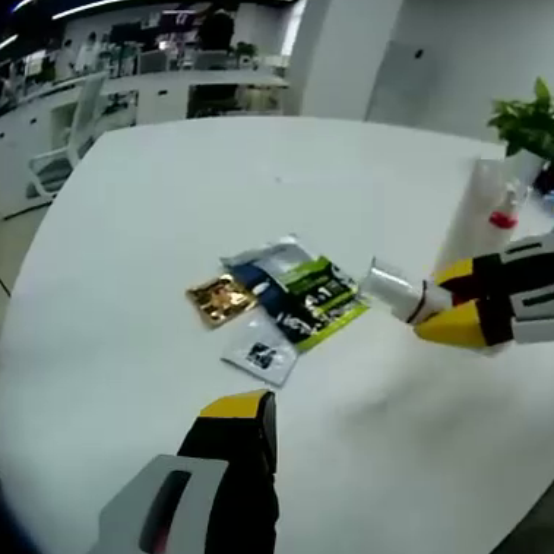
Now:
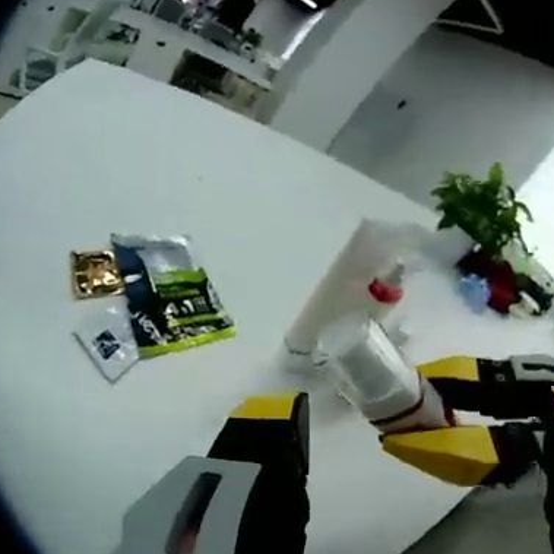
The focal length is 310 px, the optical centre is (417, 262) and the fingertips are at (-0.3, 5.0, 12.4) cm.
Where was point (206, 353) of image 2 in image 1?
[356, 327]
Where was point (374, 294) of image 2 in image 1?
[496, 223]
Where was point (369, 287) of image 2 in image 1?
[490, 218]
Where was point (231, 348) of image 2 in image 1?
[375, 316]
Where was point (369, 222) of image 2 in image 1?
[481, 161]
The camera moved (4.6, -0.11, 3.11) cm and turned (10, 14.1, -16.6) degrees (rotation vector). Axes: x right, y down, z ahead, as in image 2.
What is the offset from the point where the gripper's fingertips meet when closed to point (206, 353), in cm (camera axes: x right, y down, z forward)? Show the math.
Same point in image 1: (356, 327)
Lens distortion: too large to triangulate
Estimated depth: about 23.5 cm
Right of the camera: about -20.0 cm
Down from the camera: about 8.6 cm
From the fingertips = (right, down, depth) - fingertips = (-20.0, 8.6, 23.5) - (-0.3, 5.0, 12.4) = (-19.7, 3.6, 11.1) cm
If I closed now, would that point be between the fingertips? no
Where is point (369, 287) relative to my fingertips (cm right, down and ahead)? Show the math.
Same point in image 1: (490, 218)
Lens distortion: too large to triangulate
Estimated depth: about 29.9 cm
Right of the camera = (x - centre x) * depth / focal length = (369 - 417) * 29.9 / 310 = -4.6 cm
Down from the camera = (y - centre y) * depth / focal length = (287 - 262) * 29.9 / 310 = 2.4 cm
From the fingertips = (right, down, depth) - fingertips = (-4.6, 2.4, 29.9) - (-0.3, 5.0, 12.4) = (-4.3, -2.6, 17.5) cm
If I closed now, would that point be between the fingertips? no
